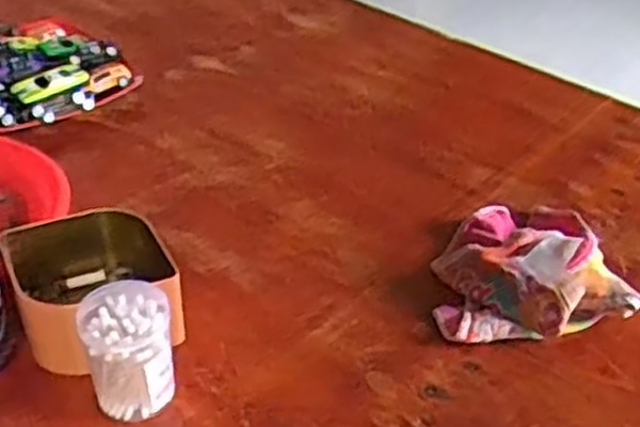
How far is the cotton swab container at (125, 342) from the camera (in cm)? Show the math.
Opposite edges: (125, 280), (125, 421)
Actual size ≈ 9.0 cm
Size in the image = 421 - 280 = 141 px
Focal length ≈ 780 px
Distance from the camera = focal length * actual size / size in the image = 780 * 9.0 / 141 = 49.8 cm
